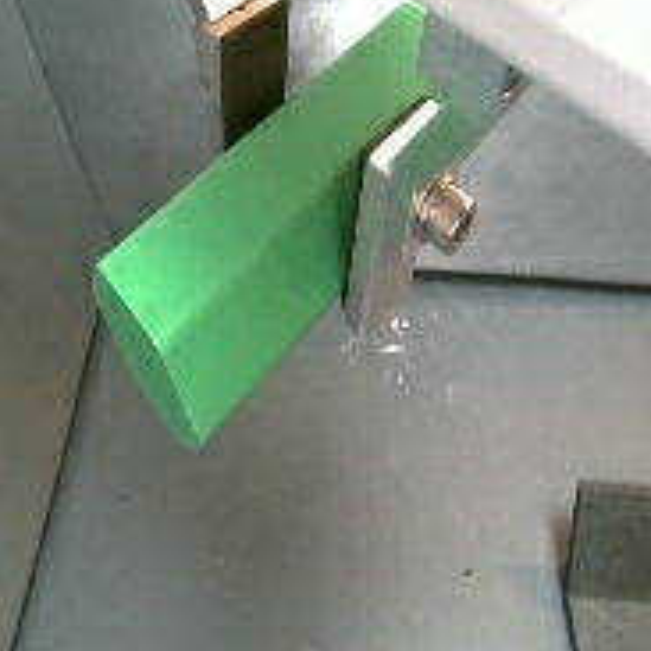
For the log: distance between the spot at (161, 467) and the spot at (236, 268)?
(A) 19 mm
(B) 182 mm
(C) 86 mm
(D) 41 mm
(B)
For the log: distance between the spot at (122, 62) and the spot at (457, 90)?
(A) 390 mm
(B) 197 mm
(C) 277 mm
(C)
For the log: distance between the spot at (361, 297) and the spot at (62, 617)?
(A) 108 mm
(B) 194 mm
(B)
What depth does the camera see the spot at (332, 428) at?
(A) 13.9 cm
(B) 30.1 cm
(B)
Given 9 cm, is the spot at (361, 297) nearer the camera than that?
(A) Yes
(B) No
(B)
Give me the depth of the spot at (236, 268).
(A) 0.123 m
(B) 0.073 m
(A)
